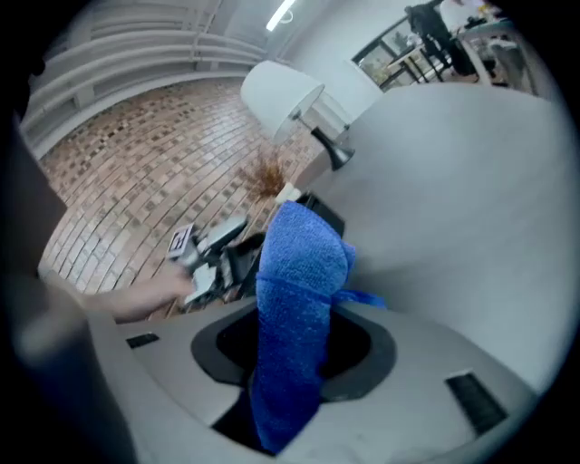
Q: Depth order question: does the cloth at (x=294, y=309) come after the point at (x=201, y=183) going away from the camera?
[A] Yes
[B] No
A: B
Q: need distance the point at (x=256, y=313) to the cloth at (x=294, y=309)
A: 1.1 inches.
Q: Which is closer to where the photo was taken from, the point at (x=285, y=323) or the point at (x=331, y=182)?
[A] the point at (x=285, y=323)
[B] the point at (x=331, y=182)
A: A
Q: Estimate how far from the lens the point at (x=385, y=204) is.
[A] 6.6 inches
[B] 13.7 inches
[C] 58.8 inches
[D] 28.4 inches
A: A
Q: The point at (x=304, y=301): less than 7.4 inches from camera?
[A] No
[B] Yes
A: B
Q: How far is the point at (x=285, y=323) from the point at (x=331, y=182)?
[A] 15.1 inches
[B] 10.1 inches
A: A
